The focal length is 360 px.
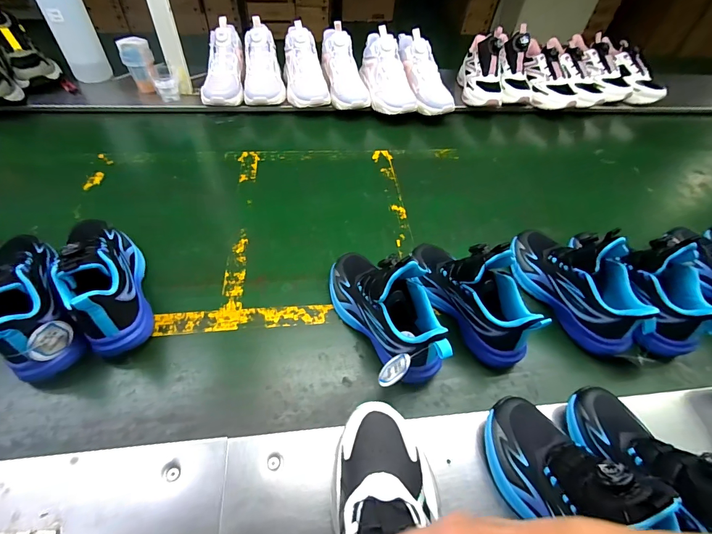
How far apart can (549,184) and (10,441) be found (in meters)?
1.051

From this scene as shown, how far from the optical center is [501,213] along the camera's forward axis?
0.757 meters

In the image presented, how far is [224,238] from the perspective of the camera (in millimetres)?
646

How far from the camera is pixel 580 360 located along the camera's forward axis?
55.6 centimetres

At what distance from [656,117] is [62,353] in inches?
65.44

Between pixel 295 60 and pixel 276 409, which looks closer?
pixel 276 409

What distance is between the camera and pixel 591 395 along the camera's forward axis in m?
0.430

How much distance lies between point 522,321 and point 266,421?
34.7 centimetres

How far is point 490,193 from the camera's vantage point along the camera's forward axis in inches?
31.32

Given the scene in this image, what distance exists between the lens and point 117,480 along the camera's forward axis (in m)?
0.391

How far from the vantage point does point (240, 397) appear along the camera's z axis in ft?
1.543

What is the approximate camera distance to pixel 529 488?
0.372m

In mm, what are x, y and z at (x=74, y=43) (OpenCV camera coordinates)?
(-707, -562, 902)

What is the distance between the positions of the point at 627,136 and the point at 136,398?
4.950 feet

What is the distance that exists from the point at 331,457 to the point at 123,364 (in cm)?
31.6

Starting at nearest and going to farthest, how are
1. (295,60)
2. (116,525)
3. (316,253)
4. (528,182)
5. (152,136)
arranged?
(116,525) < (316,253) < (528,182) < (295,60) < (152,136)

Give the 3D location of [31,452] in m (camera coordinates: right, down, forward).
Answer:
(-0.376, 0.215, 0.415)

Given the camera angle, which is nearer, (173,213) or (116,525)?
(116,525)

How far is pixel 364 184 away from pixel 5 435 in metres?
0.675

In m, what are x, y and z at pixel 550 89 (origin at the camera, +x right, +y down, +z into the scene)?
(0.552, -0.503, 1.017)

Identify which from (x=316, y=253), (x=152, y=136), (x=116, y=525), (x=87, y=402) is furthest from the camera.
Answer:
(x=152, y=136)

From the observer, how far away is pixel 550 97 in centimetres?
100.9

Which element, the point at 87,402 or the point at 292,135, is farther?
the point at 292,135
